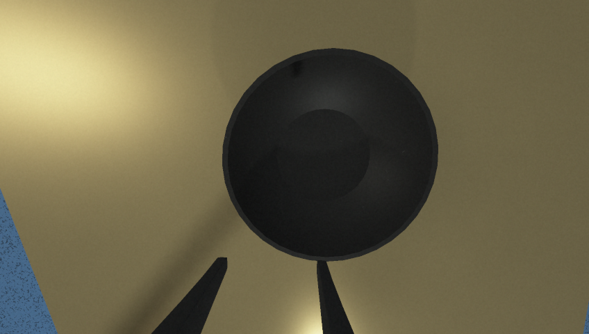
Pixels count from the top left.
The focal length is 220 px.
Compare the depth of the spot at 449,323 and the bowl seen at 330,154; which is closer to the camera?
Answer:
The bowl seen at 330,154, I think.
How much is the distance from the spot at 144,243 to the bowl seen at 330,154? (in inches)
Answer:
I get 6.0 in.
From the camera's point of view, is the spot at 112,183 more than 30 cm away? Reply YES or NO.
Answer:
NO
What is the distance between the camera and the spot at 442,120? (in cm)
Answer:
That's 14.8 cm.
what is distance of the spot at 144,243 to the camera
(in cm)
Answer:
Maybe 16.7 cm.
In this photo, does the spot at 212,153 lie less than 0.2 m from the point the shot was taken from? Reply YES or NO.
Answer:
YES
